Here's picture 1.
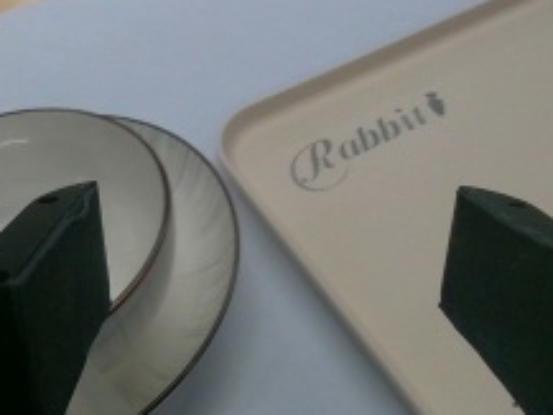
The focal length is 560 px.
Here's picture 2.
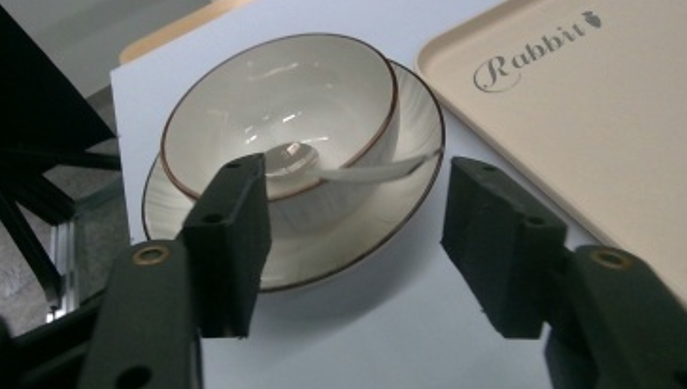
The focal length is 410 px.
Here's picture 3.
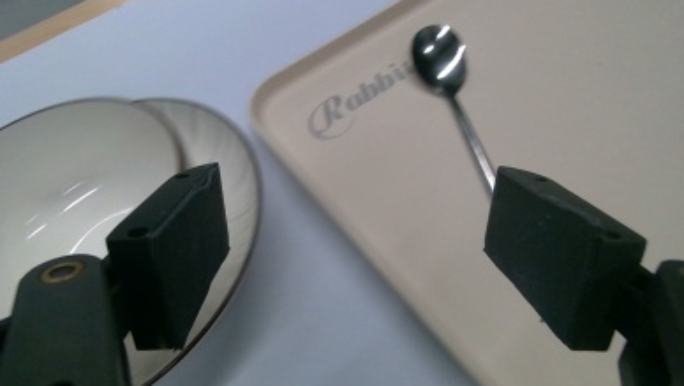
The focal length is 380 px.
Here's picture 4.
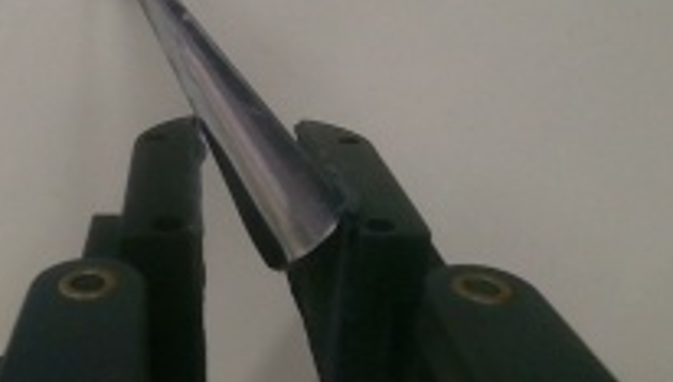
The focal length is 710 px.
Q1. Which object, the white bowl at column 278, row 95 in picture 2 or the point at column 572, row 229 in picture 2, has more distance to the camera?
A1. The white bowl at column 278, row 95 in picture 2.

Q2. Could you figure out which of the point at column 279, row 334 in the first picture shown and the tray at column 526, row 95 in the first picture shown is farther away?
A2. The tray at column 526, row 95 in the first picture shown.

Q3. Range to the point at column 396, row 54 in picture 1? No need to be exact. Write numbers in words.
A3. Three hundred forty-five millimetres.

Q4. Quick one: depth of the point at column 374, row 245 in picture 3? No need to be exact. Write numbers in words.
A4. One hundred ninety-six millimetres.

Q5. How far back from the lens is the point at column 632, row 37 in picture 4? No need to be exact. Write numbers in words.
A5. One hundred sixty-eight millimetres.

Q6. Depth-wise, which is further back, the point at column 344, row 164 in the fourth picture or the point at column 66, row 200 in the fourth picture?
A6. The point at column 66, row 200 in the fourth picture.

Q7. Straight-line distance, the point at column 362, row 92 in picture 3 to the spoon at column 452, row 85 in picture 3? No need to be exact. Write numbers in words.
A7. Fifty-eight millimetres.

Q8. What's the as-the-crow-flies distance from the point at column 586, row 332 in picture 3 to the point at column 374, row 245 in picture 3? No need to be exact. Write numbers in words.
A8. One hundred twenty-four millimetres.

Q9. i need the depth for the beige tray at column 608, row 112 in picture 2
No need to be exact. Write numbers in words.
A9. Two hundred thirty-five millimetres.

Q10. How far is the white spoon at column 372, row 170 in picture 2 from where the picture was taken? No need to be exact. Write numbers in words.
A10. One hundred seventy-six millimetres.

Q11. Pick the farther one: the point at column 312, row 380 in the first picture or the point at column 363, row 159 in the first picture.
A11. The point at column 363, row 159 in the first picture.

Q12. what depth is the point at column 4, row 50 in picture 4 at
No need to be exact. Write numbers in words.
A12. One hundred seventy-seven millimetres.

